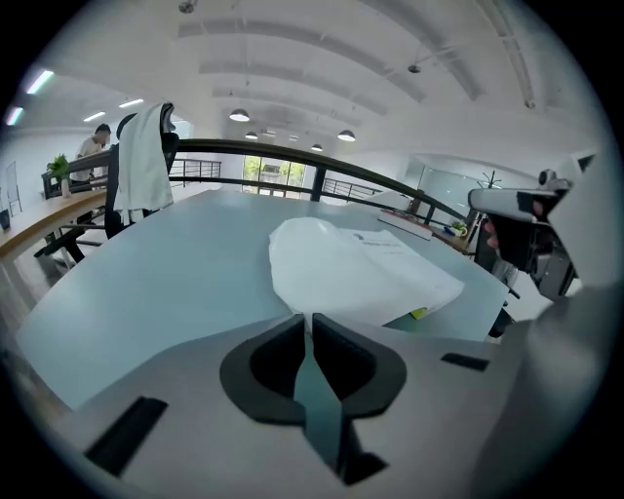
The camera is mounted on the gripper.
| camera-nearest of point (177, 227) and point (280, 111) | point (177, 227) |
| camera-nearest of point (420, 184) and point (366, 215) | point (366, 215) |
| camera-nearest of point (318, 194) and point (376, 168) | point (318, 194) |
| point (177, 227) / point (318, 194) distance (feet) | 3 |
| sensor-to-point (389, 165) distance (feet) | 13 |
